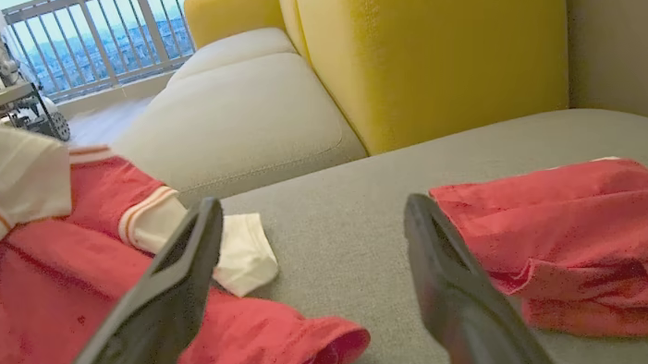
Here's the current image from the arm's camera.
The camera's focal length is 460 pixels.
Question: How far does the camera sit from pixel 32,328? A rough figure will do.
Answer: It's roughly 0.31 meters from the lens.

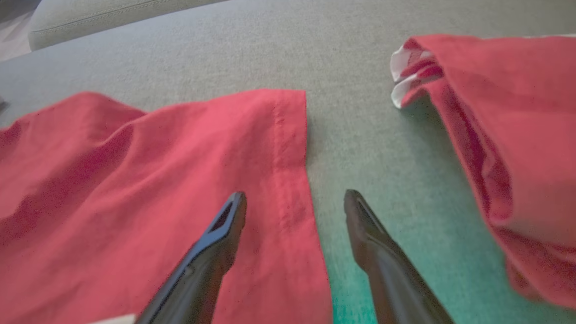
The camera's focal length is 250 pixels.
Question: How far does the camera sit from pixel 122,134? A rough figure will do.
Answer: It's roughly 0.13 meters from the lens.

